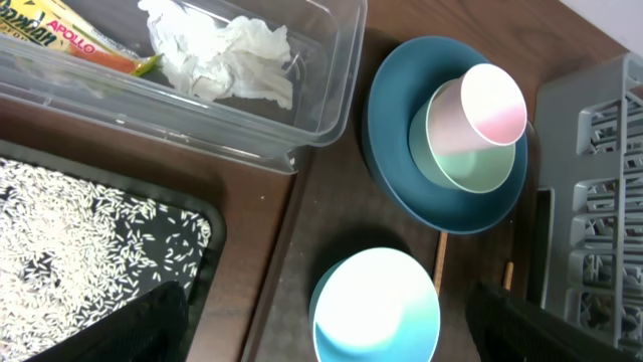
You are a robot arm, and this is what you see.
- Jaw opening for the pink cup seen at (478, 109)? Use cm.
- 8.7 centimeters
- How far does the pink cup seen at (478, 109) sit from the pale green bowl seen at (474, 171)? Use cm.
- 7.1 centimeters
